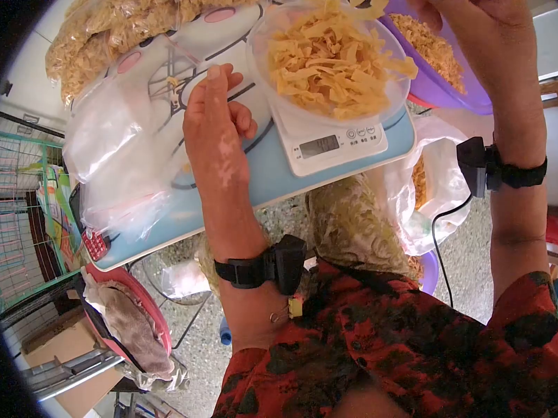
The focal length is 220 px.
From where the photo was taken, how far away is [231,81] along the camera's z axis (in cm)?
20.9

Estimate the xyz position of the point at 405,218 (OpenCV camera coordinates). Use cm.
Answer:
(26.8, 2.2, 40.1)

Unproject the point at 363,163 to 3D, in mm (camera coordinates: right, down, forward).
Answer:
(110, -61, 265)

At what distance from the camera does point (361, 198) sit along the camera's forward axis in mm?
336

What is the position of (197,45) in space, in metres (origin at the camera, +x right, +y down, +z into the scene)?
(-0.145, -0.264, 0.258)

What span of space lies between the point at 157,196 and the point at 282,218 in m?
0.580

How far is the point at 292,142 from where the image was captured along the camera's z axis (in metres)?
0.242

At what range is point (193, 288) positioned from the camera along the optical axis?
719mm

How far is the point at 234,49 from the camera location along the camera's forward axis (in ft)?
0.806

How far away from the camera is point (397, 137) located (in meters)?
0.267

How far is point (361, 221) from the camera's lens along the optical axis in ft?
1.112

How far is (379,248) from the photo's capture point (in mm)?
341

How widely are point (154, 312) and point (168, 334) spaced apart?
0.075 meters

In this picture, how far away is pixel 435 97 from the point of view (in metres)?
0.276
